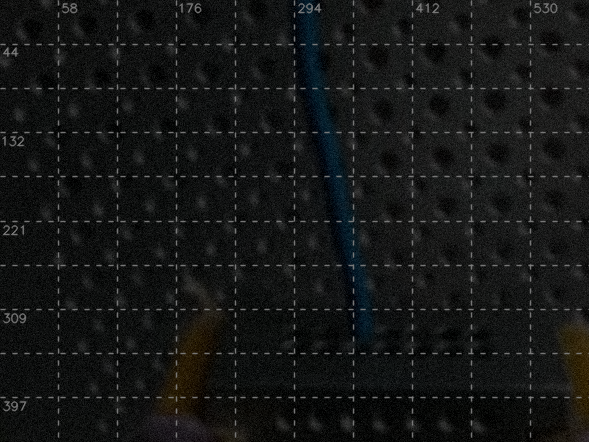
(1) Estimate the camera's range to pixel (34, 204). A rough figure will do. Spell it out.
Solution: thirty-nine centimetres
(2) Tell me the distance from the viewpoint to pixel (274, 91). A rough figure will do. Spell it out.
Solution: thirty-six centimetres
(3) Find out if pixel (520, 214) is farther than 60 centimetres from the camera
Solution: no
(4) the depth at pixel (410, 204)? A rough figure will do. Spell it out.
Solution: thirty-seven centimetres
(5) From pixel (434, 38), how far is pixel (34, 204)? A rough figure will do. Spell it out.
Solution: seventeen centimetres
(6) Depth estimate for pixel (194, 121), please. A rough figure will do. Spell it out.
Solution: thirty-seven centimetres
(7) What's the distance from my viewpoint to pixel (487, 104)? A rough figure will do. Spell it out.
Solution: thirty-six centimetres
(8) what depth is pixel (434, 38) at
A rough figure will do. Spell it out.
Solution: thirty-four centimetres
